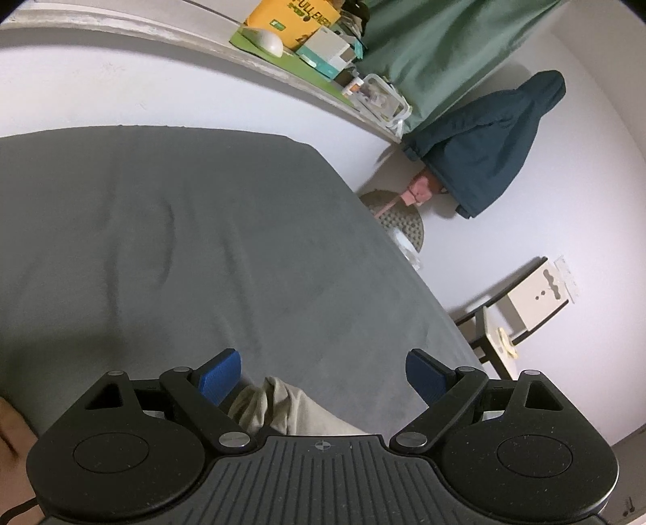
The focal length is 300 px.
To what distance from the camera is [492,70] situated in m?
0.985

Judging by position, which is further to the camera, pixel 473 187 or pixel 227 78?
pixel 473 187

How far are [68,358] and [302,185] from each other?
0.496 m

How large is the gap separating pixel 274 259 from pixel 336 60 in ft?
3.105

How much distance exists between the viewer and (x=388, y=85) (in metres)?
1.158

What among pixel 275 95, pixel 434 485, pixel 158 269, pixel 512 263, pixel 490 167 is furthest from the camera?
pixel 512 263

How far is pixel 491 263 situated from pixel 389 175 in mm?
840

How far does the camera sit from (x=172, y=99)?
31.9 cm

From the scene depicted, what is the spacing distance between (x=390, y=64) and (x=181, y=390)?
155.0 cm

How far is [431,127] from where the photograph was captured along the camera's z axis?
1233 millimetres

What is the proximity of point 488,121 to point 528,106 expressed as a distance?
0.315 meters

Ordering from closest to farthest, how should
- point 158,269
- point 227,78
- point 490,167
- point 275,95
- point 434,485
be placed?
point 434,485 → point 158,269 → point 227,78 → point 275,95 → point 490,167

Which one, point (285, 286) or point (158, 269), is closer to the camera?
point (158, 269)

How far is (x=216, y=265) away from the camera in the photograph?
297mm

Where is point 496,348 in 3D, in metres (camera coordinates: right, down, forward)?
(0.927, 0.328, 1.332)

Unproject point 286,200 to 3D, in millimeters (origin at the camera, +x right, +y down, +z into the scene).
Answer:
(-51, -138, 476)

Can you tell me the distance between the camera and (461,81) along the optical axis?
106.7 centimetres

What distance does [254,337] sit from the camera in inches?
11.19

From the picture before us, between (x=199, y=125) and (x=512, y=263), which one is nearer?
(x=199, y=125)

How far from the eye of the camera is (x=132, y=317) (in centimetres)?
20.3

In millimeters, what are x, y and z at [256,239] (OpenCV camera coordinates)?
(-77, -57, 370)

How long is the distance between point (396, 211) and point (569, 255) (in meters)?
1.182

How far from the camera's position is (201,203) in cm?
32.7
